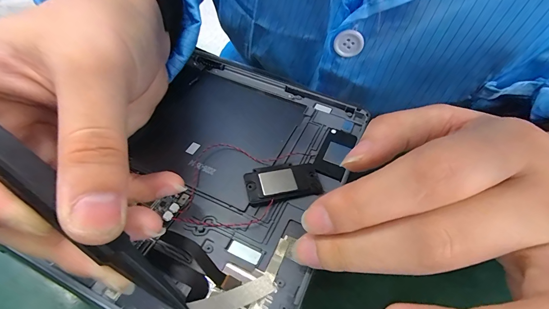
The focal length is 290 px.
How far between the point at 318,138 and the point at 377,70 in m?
0.067

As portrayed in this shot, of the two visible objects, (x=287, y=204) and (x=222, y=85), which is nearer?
(x=287, y=204)

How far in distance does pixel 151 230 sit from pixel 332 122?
5.18 inches

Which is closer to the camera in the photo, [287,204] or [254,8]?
[287,204]

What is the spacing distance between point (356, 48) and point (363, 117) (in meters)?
0.050

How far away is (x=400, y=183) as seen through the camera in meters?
0.090

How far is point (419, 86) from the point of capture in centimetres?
20.7

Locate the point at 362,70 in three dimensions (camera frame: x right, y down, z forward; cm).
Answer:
(6.3, -6.0, 21.1)

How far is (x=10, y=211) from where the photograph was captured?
87 mm

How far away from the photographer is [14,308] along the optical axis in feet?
0.451

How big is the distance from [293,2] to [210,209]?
6.36 inches

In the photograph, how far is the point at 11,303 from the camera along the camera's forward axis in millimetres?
139

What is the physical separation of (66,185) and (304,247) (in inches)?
3.37

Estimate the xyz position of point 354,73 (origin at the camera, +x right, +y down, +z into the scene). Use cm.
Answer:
(5.9, -6.0, 21.6)

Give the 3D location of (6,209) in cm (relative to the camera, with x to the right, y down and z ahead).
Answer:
(-8.0, 1.6, 8.7)

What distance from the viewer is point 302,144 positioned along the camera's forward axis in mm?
183

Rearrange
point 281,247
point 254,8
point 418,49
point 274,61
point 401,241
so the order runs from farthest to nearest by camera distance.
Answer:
1. point 274,61
2. point 254,8
3. point 418,49
4. point 281,247
5. point 401,241

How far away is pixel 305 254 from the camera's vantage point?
0.117 m

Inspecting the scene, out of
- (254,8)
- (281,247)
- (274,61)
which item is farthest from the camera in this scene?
(274,61)

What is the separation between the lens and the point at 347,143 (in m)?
0.182

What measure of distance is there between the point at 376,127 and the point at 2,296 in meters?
0.194

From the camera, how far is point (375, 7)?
0.578 feet

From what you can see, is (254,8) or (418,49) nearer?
(418,49)
